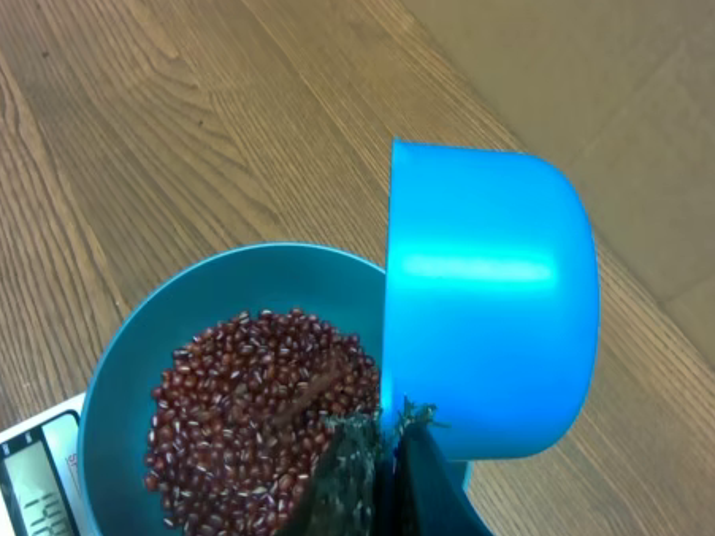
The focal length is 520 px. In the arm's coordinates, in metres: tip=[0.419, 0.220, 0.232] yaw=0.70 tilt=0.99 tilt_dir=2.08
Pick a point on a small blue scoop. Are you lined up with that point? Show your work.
Small blue scoop: pixel (490, 310)
Going straight down, the gripper lands at: (289, 514)
Offset right in the picture ≈ 0.014 m
Offset up in the picture ≈ 0.022 m
Picture right, in the arm's axes = (cos(yaw), sin(yaw)) = (cos(0.70), sin(0.70)) = (0.765, 0.644)
Picture up, in the arm's axes = (-sin(yaw), cos(yaw)) = (-0.644, 0.765)
Move = offset right × picture right + offset up × picture up = 0.014 × (0.765, 0.644) + 0.022 × (-0.644, 0.765) = (-0.003, 0.026) m
New position = tip + move = (0.419, 0.220) + (-0.003, 0.026) = (0.416, 0.246) m
Distance to move = √((-0.003)² + 0.026²) = 0.026 m
Lined up (within 0.02 m)? 0.026 ≥ 0.02, so no
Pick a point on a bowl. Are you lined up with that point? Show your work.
Bowl: pixel (271, 275)
Going straight down, the gripper lands at: (289, 514)
Offset right in the picture ≈ -0.025 m
Offset up in the picture ≈ 0.111 m
Picture right, in the arm's axes = (cos(yaw), sin(yaw)) = (cos(0.70), sin(0.70)) = (0.765, 0.644)
Picture up, in the arm's axes = (-sin(yaw), cos(yaw)) = (-0.644, 0.765)
Move = offset right × picture right + offset up × picture up = -0.025 × (0.765, 0.644) + 0.111 × (-0.644, 0.765) = (-0.091, 0.069) m
New position = tip + move = (0.419, 0.220) + (-0.091, 0.069) = (0.328, 0.289) m
Distance to move = √((-0.091)² + 0.069²) = 0.114 m
Lined up (within 0.02 m)? 0.114 ≥ 0.02, so no
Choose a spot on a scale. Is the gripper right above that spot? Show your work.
Scale: pixel (11, 478)
Going straight down, the gripper lands at: (289, 514)
Offset right in the picture ≈ -0.135 m
Offset up in the picture ≈ 0.013 m
Picture right, in the arm's axes = (cos(yaw), sin(yaw)) = (cos(0.70), sin(0.70)) = (0.765, 0.644)
Picture up, in the arm's axes = (-sin(yaw), cos(yaw)) = (-0.644, 0.765)
Move = offset right × picture right + offset up × picture up = -0.135 × (0.765, 0.644) + 0.013 × (-0.644, 0.765) = (-0.112, -0.077) m
New position = tip + move = (0.419, 0.220) + (-0.112, -0.077) = (0.307, 0.143) m
Distance to move = √((-0.112)² + (-0.077)²) = 0.136 m
Lined up (within 0.02 m)? 0.136 ≥ 0.02, so no
